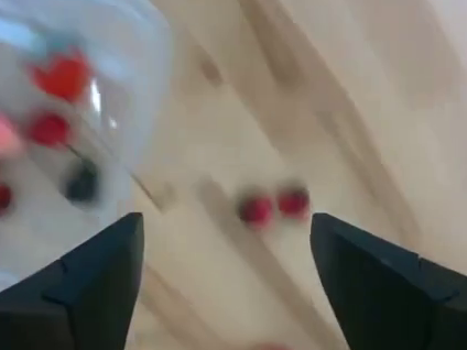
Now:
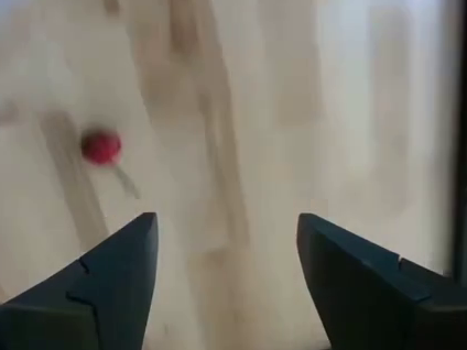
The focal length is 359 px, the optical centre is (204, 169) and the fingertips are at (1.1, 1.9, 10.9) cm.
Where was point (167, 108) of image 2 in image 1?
[293, 139]
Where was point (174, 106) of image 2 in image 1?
[298, 134]
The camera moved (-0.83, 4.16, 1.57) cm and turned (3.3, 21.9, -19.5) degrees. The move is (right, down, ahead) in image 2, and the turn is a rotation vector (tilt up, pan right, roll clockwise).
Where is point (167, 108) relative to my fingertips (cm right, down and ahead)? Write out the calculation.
Same point in image 1: (293, 139)
Lens distortion: small
With the camera's turn undone = (293, 139) rotated by (-3.3, -21.9, 19.5) degrees = (158, 168)
Disparity in y = 168 - 108 = 60 px
Pixels from centre = 168 - 169 = -1 px
Depth = (focal length * move down - pixels from centre * move ahead) / disparity = (359 * 4.16 - (-1) * 1.57) / 60 = (1493.44 - (-1.57)) / 60 = 1495.01 / 60 = 24.9 cm
Right of the camera = (x - centre x) * depth / focal length = (167 - 204) * 24.9 / 359 = -2.6 cm
Down from the camera = (y - centre y) * depth / focal length = (108 - 169) * 24.9 / 359 = -4.2 cm
Offset = (right, down, depth) - fingertips = (-2.6, -4.2, 24.9) - (1.1, 1.9, 10.9) = (-3.7, -6.1, 14.0) cm
Between the fingers? no
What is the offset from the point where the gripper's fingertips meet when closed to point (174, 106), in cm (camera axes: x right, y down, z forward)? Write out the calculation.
Same point in image 1: (298, 134)
Lens distortion: small
With the camera's turn undone = (298, 134) rotated by (-3.3, -21.9, 19.5) degrees = (164, 165)
Disparity in y = 165 - 106 = 59 px
Pixels from centre = 165 - 169 = -4 px
Depth = (focal length * move down - pixels from centre * move ahead) / disparity = (359 * 4.16 - (-4) * 1.57) / 59 = (1493.44 - (-6.28)) / 59 = 1499.72 / 59 = 25.4 cm
Right of the camera = (x - centre x) * depth / focal length = (174 - 204) * 25.4 / 359 = -2.1 cm
Down from the camera = (y - centre y) * depth / focal length = (106 - 169) * 25.4 / 359 = -4.5 cm
Offset = (right, down, depth) - fingertips = (-2.1, -4.5, 25.4) - (1.1, 1.9, 10.9) = (-3.2, -6.4, 14.5) cm
Between the fingers? no
